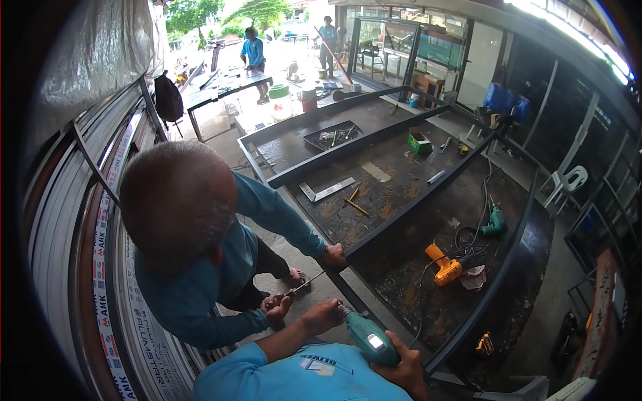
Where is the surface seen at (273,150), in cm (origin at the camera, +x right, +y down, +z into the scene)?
(-40.4, -28.5, 118.9)

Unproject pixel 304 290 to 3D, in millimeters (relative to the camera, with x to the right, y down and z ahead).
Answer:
(-245, 646, 1309)

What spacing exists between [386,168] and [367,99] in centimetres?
93.3

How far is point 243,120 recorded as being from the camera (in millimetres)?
1492

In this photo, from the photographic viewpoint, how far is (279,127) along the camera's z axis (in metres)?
1.370

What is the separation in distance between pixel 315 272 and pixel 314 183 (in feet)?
2.358

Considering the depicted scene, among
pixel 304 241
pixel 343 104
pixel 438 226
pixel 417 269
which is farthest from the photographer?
pixel 343 104

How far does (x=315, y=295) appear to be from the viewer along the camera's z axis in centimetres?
129.9

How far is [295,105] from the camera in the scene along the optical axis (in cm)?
144.7

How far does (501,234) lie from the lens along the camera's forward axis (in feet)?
2.501

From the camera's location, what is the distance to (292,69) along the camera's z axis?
415.8cm

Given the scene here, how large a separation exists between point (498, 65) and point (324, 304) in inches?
146.11

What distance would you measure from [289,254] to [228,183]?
1378mm

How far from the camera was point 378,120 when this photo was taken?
1391 millimetres

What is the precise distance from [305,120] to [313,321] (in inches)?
53.06

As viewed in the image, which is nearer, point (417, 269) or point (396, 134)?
point (417, 269)

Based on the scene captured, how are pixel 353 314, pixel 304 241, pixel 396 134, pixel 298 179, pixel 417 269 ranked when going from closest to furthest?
pixel 353 314 → pixel 304 241 → pixel 417 269 → pixel 298 179 → pixel 396 134

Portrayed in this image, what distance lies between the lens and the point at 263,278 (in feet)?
4.401

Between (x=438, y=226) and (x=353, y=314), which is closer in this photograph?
(x=353, y=314)

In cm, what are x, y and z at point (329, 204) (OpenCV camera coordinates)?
(-4.4, 3.5, 91.5)

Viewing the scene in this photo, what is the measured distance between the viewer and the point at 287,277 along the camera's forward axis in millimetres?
1329

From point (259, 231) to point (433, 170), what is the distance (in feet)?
4.656

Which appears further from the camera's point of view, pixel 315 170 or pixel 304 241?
pixel 315 170
